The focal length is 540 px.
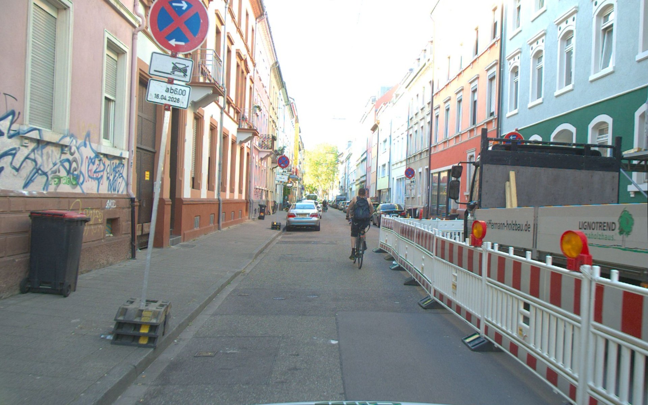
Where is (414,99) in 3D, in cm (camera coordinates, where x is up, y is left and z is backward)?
(804, -724, -4629)

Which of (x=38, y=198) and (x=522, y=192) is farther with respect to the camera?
(x=522, y=192)

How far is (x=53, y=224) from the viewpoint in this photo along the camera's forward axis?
22.8 ft

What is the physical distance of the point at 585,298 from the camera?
3.98 metres

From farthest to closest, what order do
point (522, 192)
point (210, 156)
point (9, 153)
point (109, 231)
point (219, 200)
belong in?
point (219, 200)
point (210, 156)
point (109, 231)
point (522, 192)
point (9, 153)

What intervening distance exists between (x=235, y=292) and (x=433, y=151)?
30.1 meters

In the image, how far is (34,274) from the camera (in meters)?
6.74

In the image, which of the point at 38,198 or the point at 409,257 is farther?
the point at 409,257

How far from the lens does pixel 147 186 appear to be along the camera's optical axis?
1348cm

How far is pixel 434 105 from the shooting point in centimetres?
3802

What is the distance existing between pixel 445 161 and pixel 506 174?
25053mm

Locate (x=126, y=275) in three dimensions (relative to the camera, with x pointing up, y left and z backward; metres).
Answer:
(-1.19, 3.32, -8.92)

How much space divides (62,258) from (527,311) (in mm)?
5583

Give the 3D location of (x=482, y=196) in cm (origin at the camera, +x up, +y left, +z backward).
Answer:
(5, -267, -949)

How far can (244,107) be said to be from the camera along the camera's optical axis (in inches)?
1124

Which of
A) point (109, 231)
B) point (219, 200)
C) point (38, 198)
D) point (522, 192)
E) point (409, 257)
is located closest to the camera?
point (38, 198)

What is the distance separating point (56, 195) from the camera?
7.91 m

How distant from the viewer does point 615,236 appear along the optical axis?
5.08 m

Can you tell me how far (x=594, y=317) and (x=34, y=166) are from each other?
6.95 meters

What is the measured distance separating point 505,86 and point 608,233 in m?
19.8

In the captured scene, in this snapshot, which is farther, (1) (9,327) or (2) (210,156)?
(2) (210,156)

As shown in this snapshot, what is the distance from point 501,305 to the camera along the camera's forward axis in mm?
5663

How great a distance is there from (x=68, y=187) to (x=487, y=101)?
852 inches
